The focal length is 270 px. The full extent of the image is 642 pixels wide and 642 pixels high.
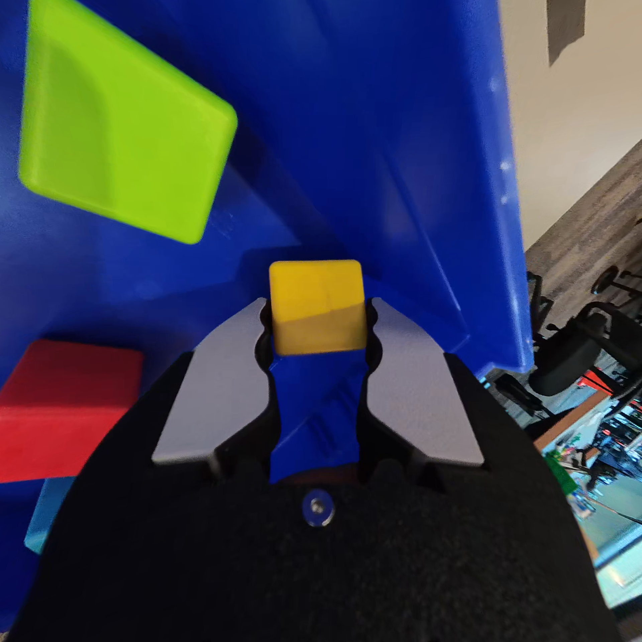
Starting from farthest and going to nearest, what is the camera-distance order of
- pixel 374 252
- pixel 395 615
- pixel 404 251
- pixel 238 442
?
pixel 374 252, pixel 404 251, pixel 238 442, pixel 395 615

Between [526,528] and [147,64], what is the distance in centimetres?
12.7

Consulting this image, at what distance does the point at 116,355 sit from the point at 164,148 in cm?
10.2

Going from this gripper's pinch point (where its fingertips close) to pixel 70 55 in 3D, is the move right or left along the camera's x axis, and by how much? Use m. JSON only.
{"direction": "left", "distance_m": 0.053}

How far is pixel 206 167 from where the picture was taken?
7.8 cm

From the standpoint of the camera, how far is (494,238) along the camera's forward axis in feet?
0.21

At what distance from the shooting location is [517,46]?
14.3 centimetres

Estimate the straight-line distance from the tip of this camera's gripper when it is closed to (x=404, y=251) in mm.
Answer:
52

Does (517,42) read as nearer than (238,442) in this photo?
No

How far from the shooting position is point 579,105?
0.601ft

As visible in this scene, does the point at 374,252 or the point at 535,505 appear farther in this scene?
the point at 374,252

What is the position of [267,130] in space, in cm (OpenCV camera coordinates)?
(-2.1, -7.4, 10.5)

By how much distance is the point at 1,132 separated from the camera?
86 millimetres

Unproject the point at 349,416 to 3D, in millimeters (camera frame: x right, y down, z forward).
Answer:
(16, 52, 145)

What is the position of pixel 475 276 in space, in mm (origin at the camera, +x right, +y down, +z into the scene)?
(48, -14, 84)

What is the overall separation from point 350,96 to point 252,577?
9.4 centimetres

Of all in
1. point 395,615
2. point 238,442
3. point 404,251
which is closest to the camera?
point 395,615

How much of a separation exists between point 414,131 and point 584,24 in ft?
0.68

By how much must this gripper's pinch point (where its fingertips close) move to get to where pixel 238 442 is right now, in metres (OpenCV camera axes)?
(-0.019, 0.039, -0.078)

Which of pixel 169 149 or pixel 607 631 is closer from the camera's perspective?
pixel 607 631

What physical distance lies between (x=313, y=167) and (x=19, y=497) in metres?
0.25

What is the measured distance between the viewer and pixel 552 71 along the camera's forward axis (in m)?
0.16

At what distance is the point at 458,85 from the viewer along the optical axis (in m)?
0.04

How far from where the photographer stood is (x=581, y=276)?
1979mm

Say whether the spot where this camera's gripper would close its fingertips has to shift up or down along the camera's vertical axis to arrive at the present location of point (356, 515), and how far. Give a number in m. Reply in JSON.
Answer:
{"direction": "down", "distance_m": 0.044}

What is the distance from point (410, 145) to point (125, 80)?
0.222 ft

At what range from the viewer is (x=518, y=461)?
0.06m
